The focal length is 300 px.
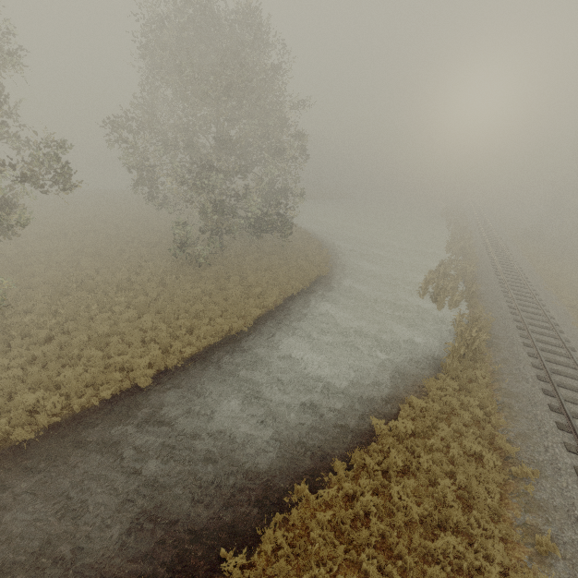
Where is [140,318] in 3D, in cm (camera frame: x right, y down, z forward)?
(-828, 162, 1643)

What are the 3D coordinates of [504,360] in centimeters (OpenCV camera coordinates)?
(1073, 357, 1480)

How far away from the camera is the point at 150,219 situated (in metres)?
34.6

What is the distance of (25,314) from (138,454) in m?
10.3

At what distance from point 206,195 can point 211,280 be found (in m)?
5.73

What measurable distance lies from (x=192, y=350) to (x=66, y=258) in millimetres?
15552

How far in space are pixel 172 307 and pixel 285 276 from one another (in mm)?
8848

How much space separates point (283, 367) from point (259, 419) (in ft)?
10.3

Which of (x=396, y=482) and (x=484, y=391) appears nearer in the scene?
(x=396, y=482)

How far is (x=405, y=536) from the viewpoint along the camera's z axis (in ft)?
26.4

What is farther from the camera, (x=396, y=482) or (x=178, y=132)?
(x=178, y=132)

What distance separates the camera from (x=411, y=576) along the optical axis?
728 centimetres

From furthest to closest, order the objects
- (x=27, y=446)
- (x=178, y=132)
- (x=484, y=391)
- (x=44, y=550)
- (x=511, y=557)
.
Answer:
(x=178, y=132) > (x=484, y=391) > (x=27, y=446) > (x=511, y=557) > (x=44, y=550)

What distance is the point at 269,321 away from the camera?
56.7 feet

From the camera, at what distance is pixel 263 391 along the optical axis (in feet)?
41.0

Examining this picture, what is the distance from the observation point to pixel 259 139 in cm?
2283

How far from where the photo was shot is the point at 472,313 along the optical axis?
66.1ft

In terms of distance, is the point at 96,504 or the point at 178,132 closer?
the point at 96,504

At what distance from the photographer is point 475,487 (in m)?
8.99

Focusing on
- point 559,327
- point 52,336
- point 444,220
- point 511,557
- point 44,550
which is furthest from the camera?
point 444,220

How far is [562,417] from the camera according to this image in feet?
37.6
